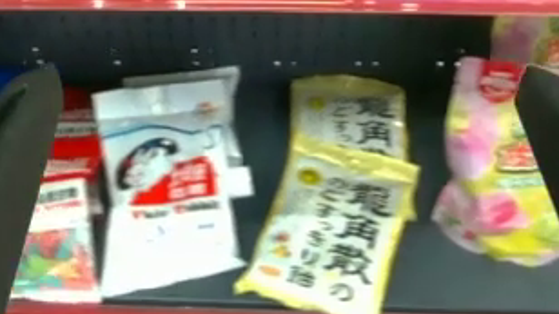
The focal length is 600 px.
### Which sits closer to the frame's left border: the yellow packet seen at <325, 249> or the white packet seen at <173, 244>?
the white packet

### If you rotated the image a full 360 degrees, which side of the white packet seen at <173, 244> would the yellow packet seen at <325, 249> be on, right or left?
right

